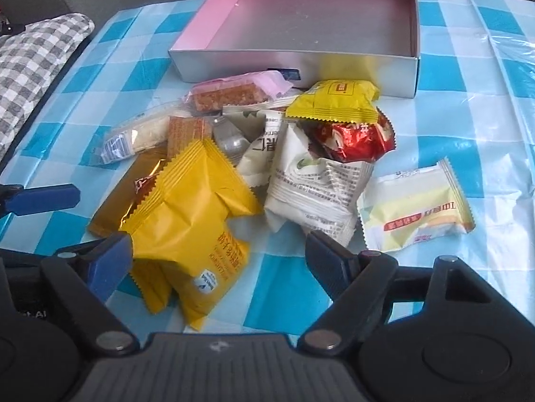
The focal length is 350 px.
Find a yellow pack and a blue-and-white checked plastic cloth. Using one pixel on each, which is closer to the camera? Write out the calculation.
Yellow pack: pixel (187, 250), depth ≈ 20.3 cm
Blue-and-white checked plastic cloth: pixel (506, 102), depth ≈ 23.9 cm
Comparison: 20.3 < 23.9
Closer to the camera: yellow pack
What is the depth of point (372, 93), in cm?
26.9
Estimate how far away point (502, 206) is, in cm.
19.4
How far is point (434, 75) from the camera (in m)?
0.28
